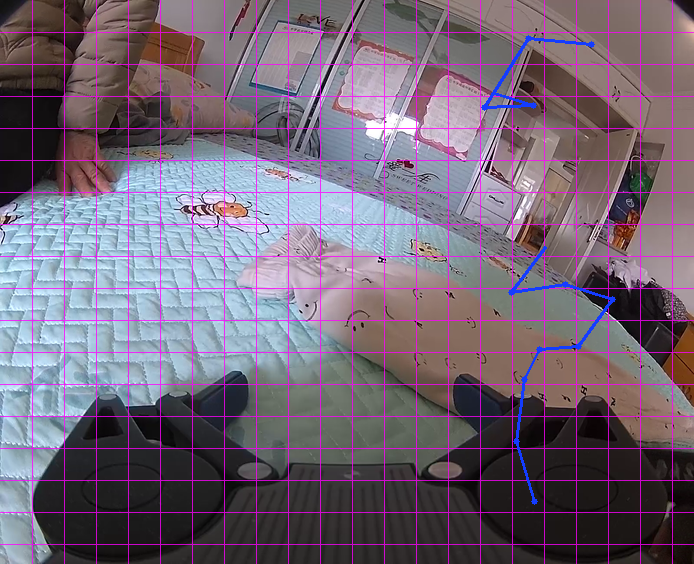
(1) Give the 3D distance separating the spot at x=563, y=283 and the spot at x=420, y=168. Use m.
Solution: 1.58 metres
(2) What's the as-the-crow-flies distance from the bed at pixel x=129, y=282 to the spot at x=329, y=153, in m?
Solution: 2.42 metres
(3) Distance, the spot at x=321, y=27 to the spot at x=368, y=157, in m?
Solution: 1.18 metres
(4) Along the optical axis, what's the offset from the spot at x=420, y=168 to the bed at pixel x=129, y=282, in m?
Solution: -2.08 metres
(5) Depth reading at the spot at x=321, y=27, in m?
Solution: 1.86 metres
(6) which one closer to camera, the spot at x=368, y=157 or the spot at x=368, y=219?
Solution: The spot at x=368, y=219
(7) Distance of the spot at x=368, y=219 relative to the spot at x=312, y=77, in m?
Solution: 2.15 metres
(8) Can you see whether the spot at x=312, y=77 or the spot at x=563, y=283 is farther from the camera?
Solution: The spot at x=312, y=77
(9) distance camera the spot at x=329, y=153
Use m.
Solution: 2.33 metres
